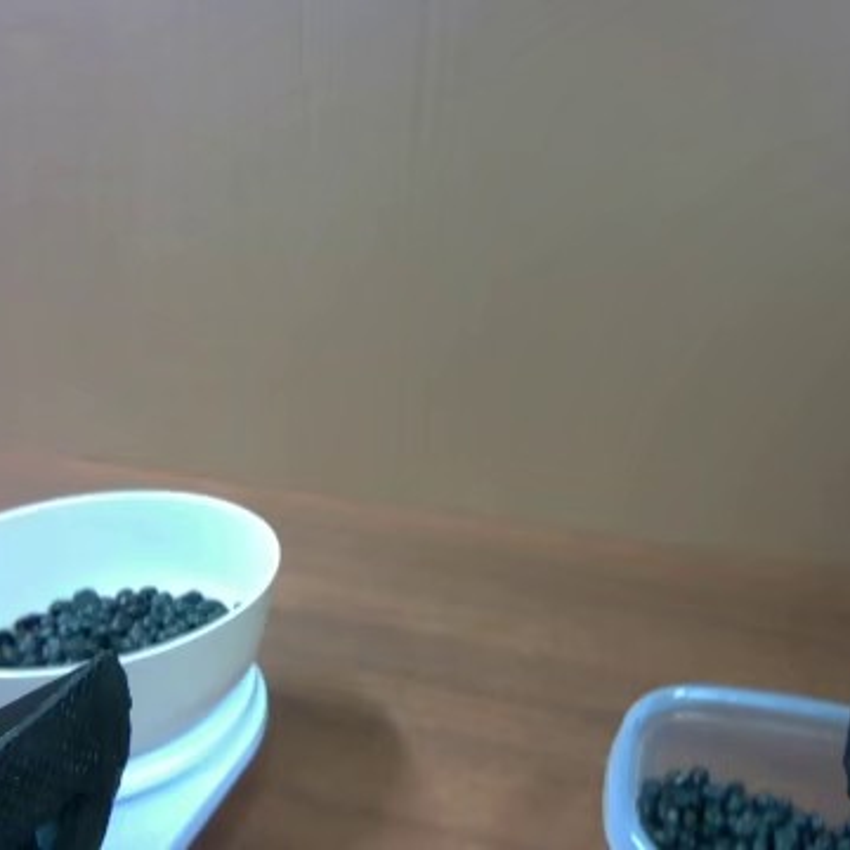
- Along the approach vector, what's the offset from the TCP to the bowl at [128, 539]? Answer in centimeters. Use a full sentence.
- The approach depth from the fingertips to the bowl at [128, 539] is about 29.1 cm.
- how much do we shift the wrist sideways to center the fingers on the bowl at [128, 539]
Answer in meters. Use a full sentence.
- To be in line with the bowl at [128, 539], the fingertips should slide 0.213 m left.
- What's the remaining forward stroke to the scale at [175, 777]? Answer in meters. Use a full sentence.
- In the pointing direction, the distance still to close between the jaws and the scale at [175, 777] is 0.167 m.
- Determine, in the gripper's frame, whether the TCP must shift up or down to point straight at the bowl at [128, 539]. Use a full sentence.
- To aim directly at the bowl at [128, 539], the end effector must shift, in its own frame, down.
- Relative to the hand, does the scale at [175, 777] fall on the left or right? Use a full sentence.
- For alignment with the scale at [175, 777], the direction of travel is left.
